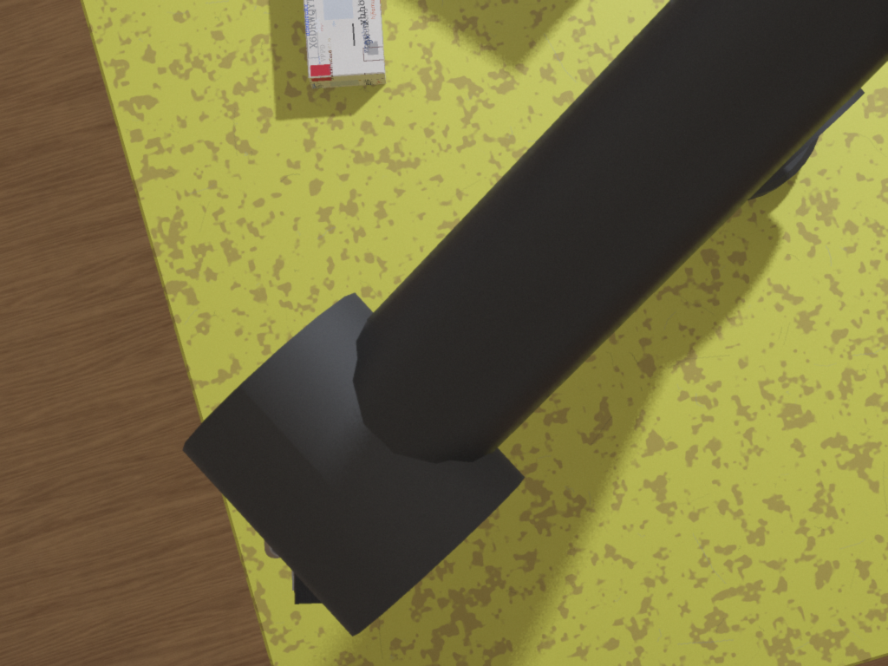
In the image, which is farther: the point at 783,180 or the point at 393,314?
the point at 783,180

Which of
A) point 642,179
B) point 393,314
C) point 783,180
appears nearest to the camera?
point 642,179

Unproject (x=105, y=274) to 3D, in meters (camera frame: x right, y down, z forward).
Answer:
(-0.365, -0.063, 2.237)

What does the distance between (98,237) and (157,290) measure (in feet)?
0.28

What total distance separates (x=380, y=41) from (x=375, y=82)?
3.9 centimetres

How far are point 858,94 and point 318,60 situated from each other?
13.25 inches

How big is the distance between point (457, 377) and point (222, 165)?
0.67 m

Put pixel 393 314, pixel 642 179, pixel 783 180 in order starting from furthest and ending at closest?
pixel 783 180
pixel 393 314
pixel 642 179

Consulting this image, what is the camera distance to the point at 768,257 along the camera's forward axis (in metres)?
1.33

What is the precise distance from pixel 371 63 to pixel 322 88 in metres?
0.05

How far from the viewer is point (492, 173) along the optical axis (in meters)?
1.34

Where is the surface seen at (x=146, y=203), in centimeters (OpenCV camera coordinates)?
(-19.2, -8.3, 133.5)

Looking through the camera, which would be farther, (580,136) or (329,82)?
(329,82)

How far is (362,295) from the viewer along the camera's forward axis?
133.2 centimetres

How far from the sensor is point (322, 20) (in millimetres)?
1300

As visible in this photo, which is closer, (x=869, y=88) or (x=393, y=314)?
(x=393, y=314)

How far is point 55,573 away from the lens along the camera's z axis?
2221 mm

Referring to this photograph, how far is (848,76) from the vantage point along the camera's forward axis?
0.66m

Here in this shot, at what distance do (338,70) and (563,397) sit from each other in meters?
0.25

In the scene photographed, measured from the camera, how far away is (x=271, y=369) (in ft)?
2.32

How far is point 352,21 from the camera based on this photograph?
1.30 metres

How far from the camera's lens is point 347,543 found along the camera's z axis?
709 millimetres

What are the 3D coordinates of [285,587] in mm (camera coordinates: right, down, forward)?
(-101, 162, 1323)
